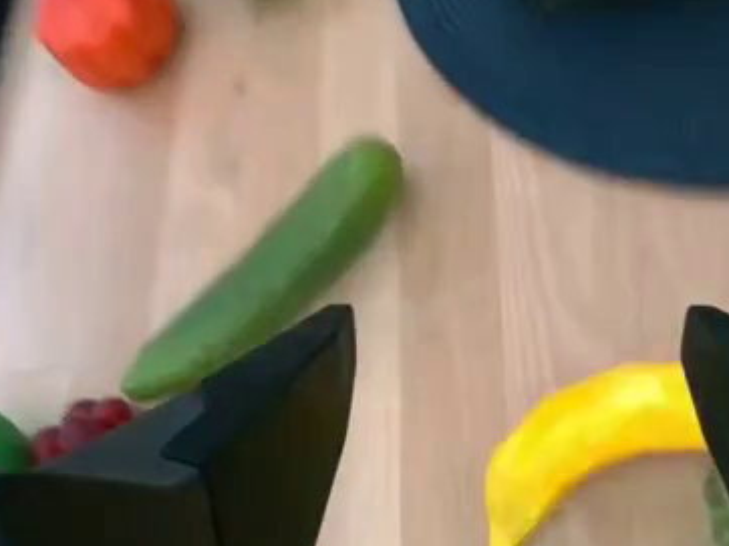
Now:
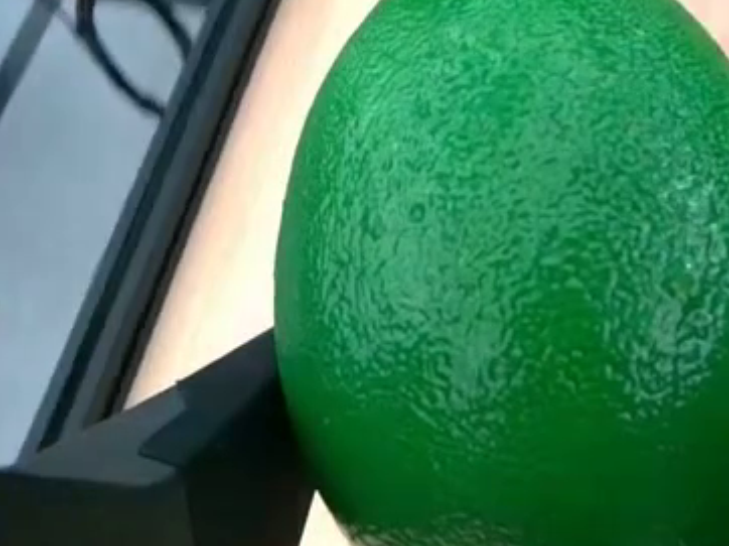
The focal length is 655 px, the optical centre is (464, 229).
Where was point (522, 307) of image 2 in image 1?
out of view
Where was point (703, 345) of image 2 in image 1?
moved
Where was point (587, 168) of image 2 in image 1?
out of view
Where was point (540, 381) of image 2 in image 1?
out of view
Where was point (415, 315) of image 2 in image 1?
out of view
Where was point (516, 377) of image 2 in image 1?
out of view
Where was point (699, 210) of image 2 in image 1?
out of view
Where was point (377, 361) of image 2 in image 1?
out of view
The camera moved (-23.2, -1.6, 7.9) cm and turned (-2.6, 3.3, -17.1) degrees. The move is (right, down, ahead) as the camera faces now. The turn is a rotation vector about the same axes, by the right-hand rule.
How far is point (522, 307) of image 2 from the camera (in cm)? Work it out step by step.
Match in image 1: out of view, so can't triangulate
Estimated depth ~ 6.1 cm
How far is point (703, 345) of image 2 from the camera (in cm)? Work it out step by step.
Match in image 1: it moved, so can't triangulate
Estimated depth ~ 6.2 cm
